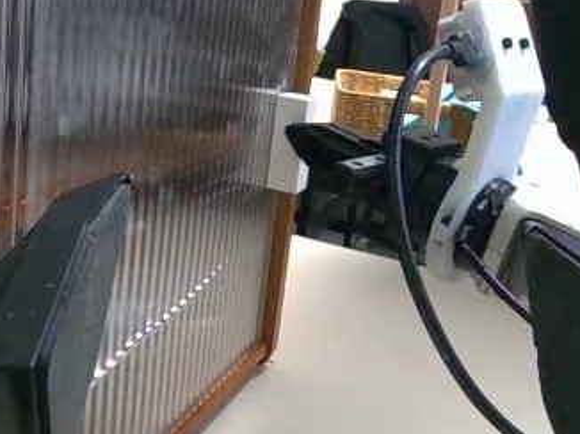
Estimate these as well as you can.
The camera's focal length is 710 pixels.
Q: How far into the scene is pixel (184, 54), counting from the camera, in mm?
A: 307mm from the camera.
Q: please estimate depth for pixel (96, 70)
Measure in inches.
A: 9.9in, roughly.
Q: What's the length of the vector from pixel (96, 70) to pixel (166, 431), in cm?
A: Roughly 21.8cm in a straight line.
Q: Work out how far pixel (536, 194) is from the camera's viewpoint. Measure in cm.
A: Its depth is about 31.2cm.
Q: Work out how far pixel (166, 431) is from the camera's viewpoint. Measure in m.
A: About 0.389m.
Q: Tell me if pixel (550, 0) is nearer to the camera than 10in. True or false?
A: false
